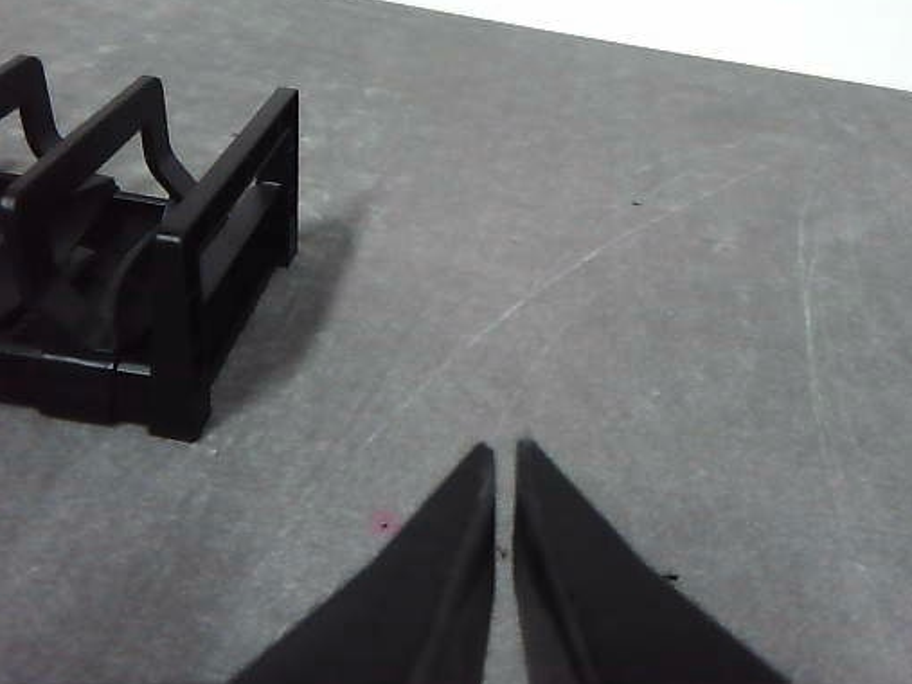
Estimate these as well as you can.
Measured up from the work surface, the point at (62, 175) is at 72 mm.
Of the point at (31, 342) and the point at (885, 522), the point at (31, 342) is higher.
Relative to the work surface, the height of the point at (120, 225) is 15 mm.
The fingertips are 117 mm off the work surface.
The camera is 209 mm above the work surface.
